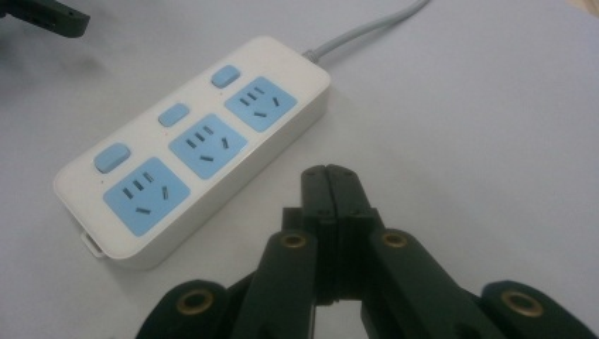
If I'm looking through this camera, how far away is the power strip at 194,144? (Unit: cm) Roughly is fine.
18 cm
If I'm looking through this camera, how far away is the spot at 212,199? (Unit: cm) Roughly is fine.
17 cm
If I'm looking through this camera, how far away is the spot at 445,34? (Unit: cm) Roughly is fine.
27 cm
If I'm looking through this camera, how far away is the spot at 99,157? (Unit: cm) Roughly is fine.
17 cm
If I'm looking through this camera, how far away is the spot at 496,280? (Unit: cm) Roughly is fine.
18 cm
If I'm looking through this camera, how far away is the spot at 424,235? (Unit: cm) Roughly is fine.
18 cm
